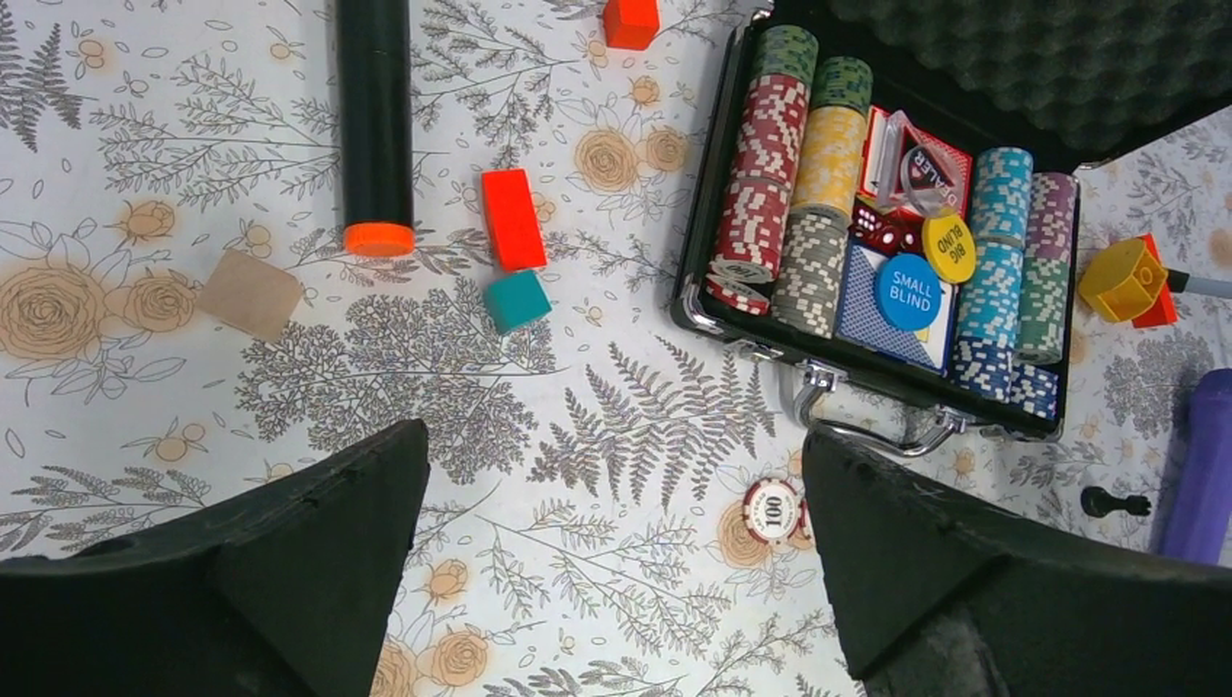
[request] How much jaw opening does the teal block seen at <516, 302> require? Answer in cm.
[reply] My estimate is 3.1 centimetres.
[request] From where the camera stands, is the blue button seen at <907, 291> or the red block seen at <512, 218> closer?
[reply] The red block is the nearer one.
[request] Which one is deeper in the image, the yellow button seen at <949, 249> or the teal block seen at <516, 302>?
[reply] Probably the yellow button.
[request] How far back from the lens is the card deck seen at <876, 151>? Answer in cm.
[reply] Depth: 41.0 centimetres.
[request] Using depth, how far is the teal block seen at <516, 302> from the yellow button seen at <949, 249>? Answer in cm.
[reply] That's roughly 28.8 centimetres.
